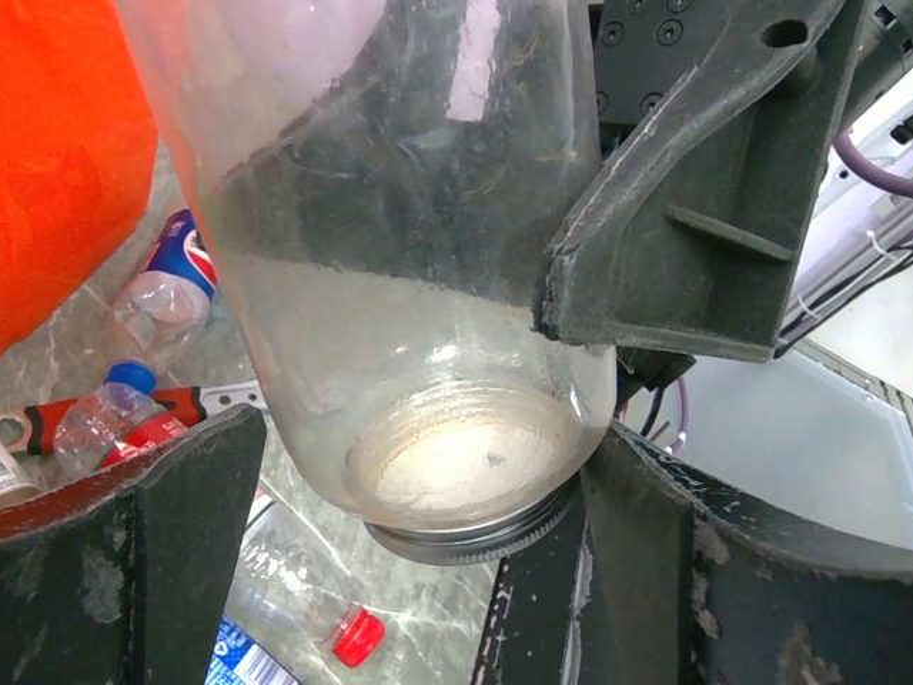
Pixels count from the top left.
### On which side of the blue label located at (180, 260), left or right as the camera sees it, should a brace go so it doesn't tip when the gripper pulls it sideways?
(A) right
(B) left
A

### If every pixel's x is replaced by the image width minus x, which side of the blue label located at (180, 260) does the red cap located at (361, 635) land on, left or right?
(A) left
(B) right
A

